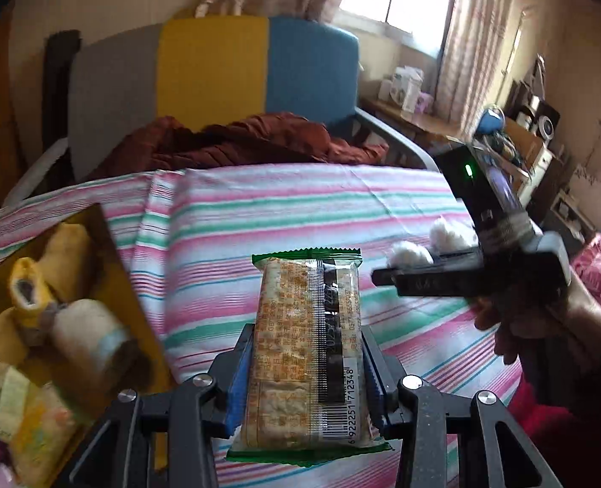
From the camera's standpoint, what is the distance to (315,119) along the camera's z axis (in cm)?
91.3

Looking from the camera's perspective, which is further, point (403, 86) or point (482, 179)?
point (403, 86)

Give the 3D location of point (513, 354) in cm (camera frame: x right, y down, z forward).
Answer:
(16.4, 8.1, 13.7)

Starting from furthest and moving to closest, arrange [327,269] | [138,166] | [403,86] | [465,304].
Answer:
[403,86]
[138,166]
[465,304]
[327,269]

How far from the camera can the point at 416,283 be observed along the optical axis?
167mm

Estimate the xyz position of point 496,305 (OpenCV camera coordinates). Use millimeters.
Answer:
(127, 37, 130)

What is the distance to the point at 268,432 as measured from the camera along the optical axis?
2.83 inches

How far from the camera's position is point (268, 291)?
0.385 ft

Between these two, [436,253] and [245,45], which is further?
[245,45]

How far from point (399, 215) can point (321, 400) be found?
0.359 m

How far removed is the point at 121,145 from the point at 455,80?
1588mm

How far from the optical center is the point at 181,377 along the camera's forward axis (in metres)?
0.168

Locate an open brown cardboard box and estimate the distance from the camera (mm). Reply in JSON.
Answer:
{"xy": [107, 262], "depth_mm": 236}

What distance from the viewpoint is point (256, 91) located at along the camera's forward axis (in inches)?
31.26

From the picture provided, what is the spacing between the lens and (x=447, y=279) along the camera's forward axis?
14.8 centimetres

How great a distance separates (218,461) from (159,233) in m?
0.262

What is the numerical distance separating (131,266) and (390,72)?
1.495 m

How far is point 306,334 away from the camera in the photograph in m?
0.101
